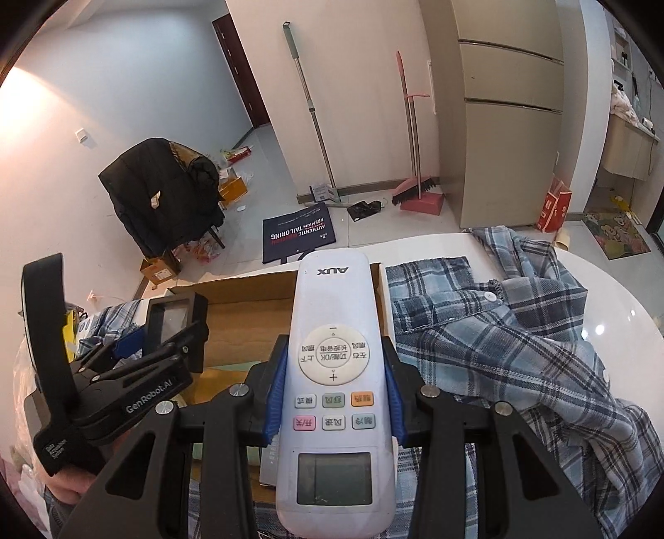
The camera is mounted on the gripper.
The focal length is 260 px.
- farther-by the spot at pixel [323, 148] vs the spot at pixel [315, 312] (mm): 1184
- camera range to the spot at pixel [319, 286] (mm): 127
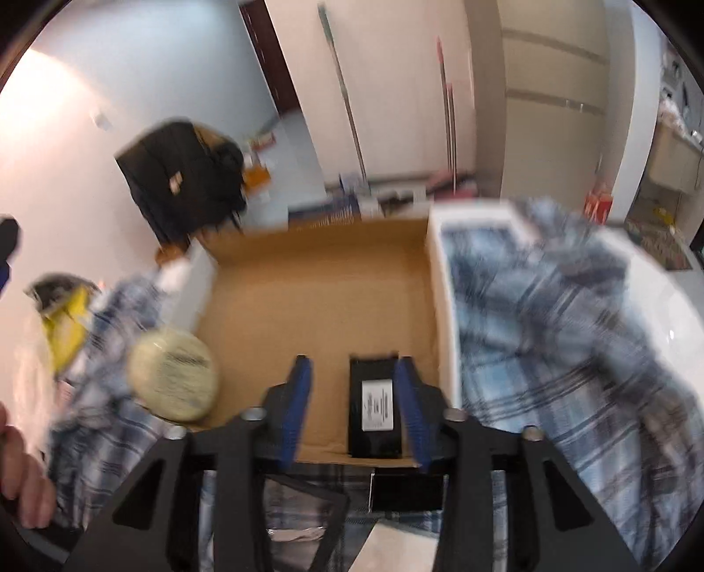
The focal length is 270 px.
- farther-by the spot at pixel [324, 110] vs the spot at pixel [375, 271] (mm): 975
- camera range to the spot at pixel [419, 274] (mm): 220
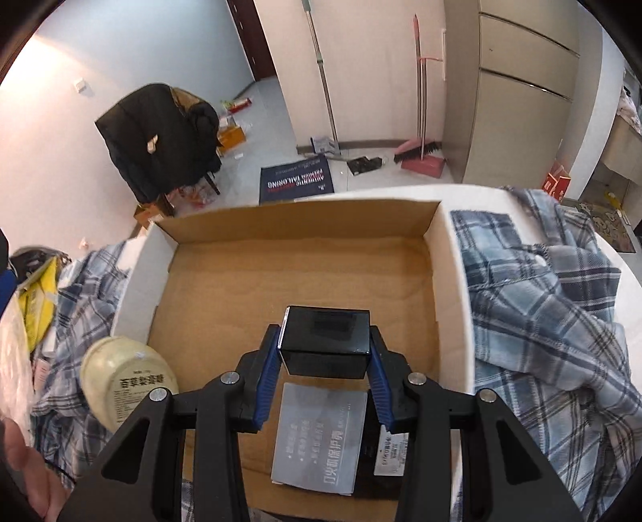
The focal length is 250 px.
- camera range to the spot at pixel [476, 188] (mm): 208
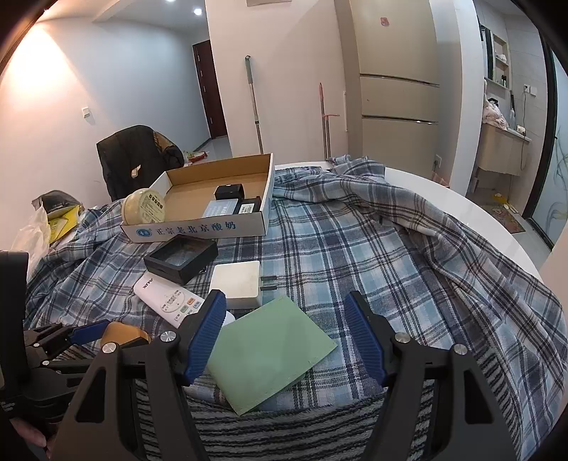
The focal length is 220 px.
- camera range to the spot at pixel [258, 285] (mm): 196
